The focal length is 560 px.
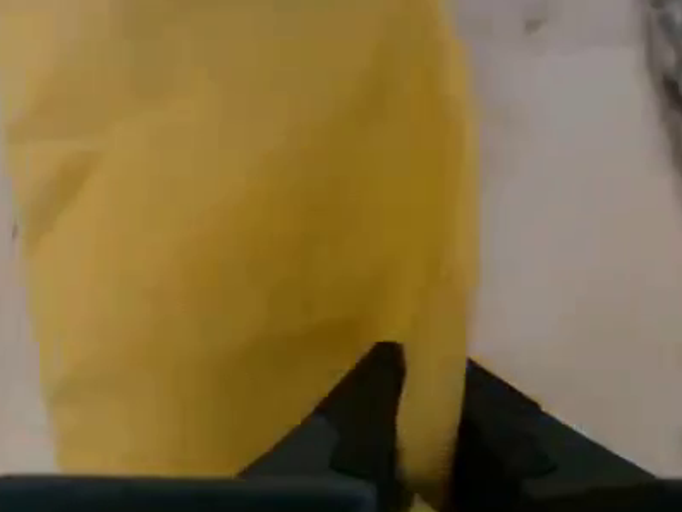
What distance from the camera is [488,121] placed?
171mm

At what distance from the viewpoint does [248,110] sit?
6.54 inches

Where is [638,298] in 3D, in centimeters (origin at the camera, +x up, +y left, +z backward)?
(-1.2, -8.7, -15.9)

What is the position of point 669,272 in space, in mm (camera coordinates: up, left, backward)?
(-5, -97, -159)

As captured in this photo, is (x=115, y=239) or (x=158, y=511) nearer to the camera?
(x=158, y=511)

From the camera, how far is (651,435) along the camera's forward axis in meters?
0.152

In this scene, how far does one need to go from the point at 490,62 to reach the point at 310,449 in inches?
5.81

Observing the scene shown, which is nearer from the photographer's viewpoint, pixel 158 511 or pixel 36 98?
pixel 158 511

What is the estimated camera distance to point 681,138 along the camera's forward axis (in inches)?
6.47

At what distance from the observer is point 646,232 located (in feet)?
0.531

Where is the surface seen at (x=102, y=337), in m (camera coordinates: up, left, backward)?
(-0.024, 0.070, -0.165)

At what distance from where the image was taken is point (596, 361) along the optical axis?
0.513 ft

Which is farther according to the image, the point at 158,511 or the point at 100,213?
the point at 100,213

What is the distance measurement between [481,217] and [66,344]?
0.425ft

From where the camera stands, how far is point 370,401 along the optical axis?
0.252ft

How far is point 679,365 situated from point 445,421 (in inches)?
4.33

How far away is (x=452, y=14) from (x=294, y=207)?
8.1 cm

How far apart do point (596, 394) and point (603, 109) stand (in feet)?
0.284

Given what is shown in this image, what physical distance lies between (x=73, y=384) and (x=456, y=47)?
0.155m

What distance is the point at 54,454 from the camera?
0.164 meters

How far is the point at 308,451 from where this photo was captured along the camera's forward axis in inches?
2.49
